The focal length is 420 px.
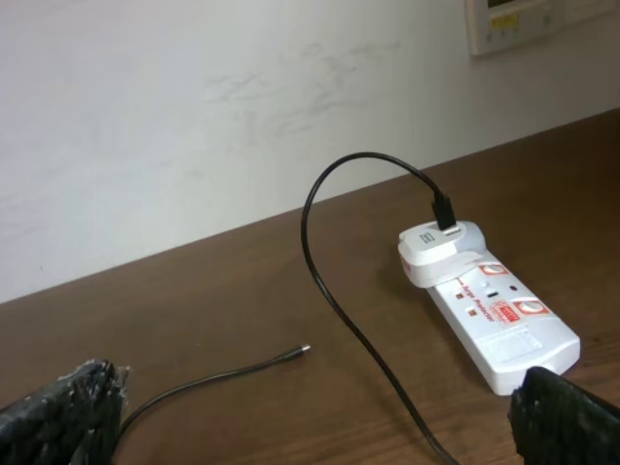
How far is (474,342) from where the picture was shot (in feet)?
0.946

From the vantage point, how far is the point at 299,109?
57.6cm

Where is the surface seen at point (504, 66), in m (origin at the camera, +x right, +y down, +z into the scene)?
(0.279, -0.238, 0.590)

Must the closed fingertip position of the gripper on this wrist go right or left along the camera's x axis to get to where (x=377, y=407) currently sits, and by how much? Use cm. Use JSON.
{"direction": "right", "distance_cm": 4.5}

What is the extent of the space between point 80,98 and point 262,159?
24.1cm

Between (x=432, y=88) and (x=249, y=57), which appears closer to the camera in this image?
(x=249, y=57)

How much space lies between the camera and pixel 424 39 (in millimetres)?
560

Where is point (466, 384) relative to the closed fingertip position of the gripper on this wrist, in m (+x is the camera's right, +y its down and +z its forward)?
(0.107, 0.071, 0.194)

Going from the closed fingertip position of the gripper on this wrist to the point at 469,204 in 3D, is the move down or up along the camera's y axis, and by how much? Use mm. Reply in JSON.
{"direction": "up", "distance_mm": 68}

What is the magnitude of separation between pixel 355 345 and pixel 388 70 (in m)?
0.391

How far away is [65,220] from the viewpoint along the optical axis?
59.5 cm

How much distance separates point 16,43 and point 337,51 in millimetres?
387

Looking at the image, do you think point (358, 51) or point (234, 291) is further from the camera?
point (358, 51)

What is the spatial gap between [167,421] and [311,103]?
0.422 m

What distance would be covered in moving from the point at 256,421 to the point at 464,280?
0.651 feet

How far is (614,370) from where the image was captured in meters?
0.265

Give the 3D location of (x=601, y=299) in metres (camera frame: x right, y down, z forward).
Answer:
(0.228, 0.052, 0.319)

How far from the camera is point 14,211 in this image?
580mm

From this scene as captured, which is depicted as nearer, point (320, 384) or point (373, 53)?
point (320, 384)

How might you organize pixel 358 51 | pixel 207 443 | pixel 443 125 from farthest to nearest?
pixel 443 125 > pixel 358 51 > pixel 207 443

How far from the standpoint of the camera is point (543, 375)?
8.6cm

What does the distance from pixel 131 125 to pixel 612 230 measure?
0.566 meters

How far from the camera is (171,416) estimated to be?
0.341m

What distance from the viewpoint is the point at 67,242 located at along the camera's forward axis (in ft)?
1.998

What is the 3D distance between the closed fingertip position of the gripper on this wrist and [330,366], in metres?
0.258

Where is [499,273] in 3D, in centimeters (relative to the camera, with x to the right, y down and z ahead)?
(15.8, 3.4, 34.5)

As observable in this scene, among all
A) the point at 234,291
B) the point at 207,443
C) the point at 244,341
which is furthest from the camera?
the point at 234,291
